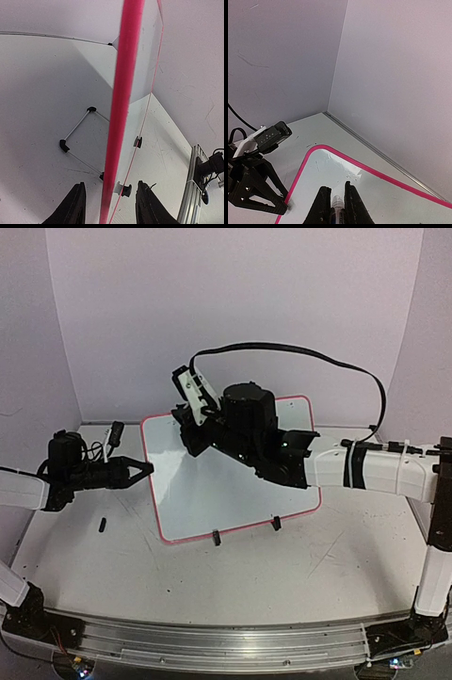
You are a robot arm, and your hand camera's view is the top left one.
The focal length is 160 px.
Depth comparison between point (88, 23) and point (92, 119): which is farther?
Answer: Point (88, 23).
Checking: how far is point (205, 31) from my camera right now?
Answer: 60.3 cm.
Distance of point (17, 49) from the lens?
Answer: 34.9 cm.
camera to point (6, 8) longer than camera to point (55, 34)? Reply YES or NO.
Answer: NO.
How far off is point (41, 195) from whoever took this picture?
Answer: 20.7 cm.
